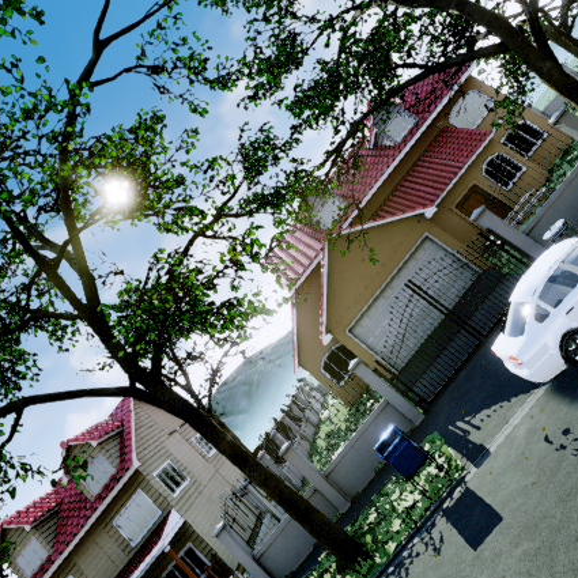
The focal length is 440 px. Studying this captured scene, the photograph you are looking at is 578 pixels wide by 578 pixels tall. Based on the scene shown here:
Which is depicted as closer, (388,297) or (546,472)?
(546,472)

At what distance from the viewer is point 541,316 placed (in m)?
8.45

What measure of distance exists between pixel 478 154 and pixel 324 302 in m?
10.9

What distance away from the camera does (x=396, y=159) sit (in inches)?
917

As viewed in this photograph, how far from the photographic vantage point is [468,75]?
23176 mm

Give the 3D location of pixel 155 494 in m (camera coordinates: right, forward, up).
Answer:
(-5.85, 19.21, -8.74)

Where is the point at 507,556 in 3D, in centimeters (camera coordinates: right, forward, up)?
(301, 678, -369)

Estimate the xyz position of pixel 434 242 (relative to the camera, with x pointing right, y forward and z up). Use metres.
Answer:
(5.71, 17.88, 1.96)

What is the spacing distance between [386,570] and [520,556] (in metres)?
3.78

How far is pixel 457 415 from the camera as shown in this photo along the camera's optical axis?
454 inches

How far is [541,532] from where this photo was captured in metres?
6.54

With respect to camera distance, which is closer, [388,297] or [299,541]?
[299,541]

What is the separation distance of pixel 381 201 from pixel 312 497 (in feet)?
51.0

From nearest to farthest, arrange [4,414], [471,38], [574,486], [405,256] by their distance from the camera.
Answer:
[574,486]
[4,414]
[471,38]
[405,256]

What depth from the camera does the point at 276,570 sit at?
14.1 metres

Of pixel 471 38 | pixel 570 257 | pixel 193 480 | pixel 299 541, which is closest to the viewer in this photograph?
pixel 570 257

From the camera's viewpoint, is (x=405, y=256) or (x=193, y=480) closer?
(x=405, y=256)

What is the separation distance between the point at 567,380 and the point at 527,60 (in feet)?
25.5

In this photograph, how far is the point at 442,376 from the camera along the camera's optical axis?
572 inches

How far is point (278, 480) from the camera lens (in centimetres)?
1124

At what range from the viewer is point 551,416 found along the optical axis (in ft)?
27.0

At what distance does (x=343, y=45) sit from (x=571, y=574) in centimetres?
1006

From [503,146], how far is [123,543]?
25.0m
